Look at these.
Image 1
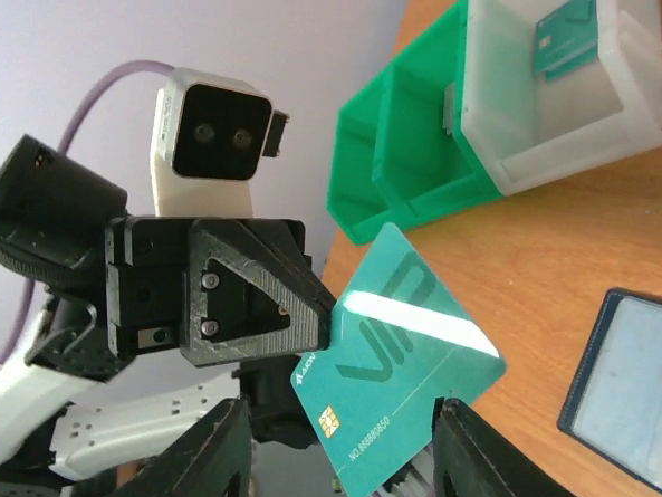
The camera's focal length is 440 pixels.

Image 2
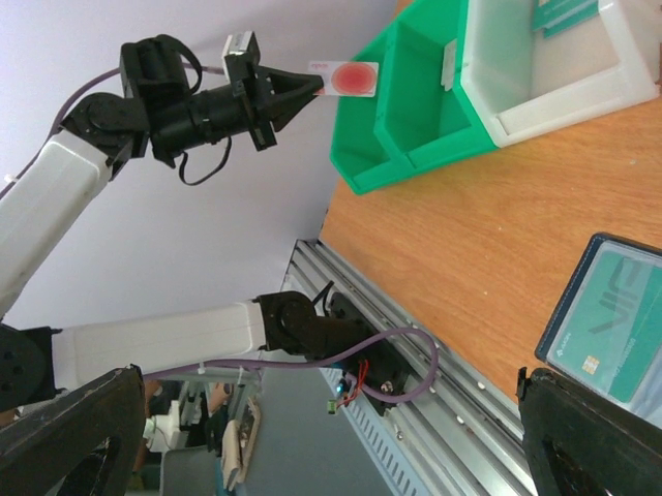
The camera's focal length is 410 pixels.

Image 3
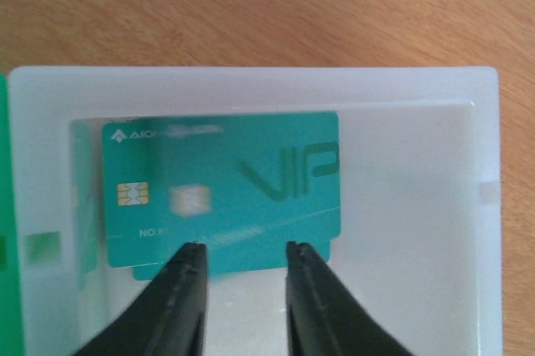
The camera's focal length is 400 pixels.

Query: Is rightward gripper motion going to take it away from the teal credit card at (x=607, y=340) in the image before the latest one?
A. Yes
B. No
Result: B. No
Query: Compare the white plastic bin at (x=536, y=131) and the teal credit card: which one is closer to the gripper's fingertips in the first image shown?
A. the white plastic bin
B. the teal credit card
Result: B. the teal credit card
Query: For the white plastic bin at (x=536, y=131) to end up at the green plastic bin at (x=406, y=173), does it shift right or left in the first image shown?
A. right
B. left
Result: B. left
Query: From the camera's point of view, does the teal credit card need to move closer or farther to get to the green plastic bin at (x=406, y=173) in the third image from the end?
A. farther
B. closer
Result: A. farther
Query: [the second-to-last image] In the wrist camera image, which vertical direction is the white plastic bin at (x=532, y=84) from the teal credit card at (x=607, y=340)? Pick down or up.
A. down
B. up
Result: B. up
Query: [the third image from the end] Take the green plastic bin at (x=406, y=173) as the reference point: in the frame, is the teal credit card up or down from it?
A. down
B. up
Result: A. down
